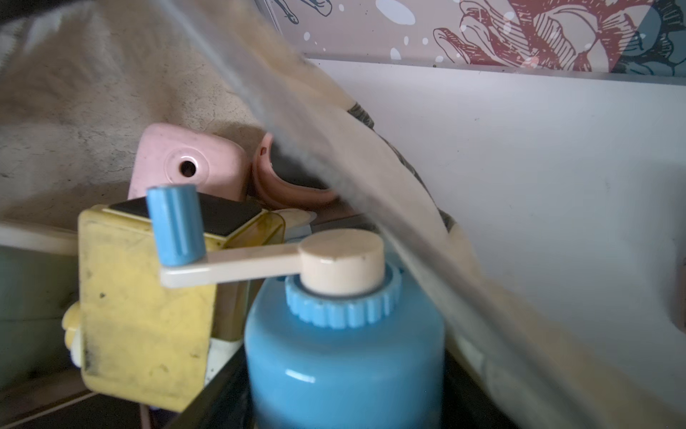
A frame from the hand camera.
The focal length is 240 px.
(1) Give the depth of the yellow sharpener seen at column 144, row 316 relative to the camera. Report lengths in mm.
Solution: 89
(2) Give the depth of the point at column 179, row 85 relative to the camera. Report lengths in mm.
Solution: 158
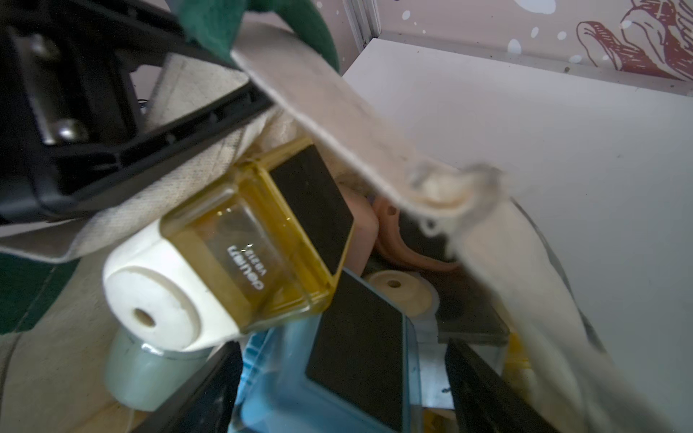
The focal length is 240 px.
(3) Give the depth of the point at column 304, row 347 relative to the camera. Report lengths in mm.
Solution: 86
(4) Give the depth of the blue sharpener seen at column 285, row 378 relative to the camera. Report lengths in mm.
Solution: 78
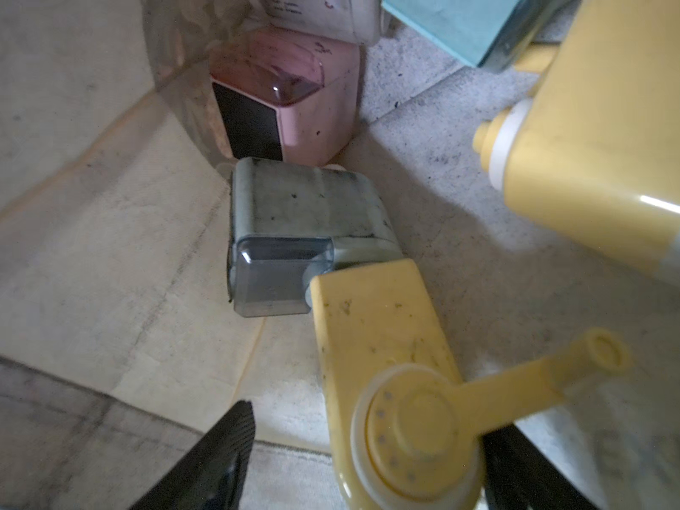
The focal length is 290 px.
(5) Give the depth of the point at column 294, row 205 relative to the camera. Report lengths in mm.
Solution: 122
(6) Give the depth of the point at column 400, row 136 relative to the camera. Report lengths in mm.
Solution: 169
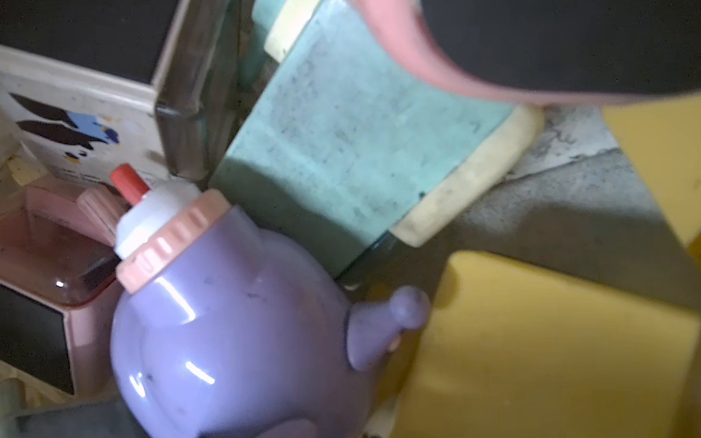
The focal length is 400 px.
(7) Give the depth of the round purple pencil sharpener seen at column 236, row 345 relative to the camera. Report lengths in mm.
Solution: 88
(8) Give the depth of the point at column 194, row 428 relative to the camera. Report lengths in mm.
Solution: 86
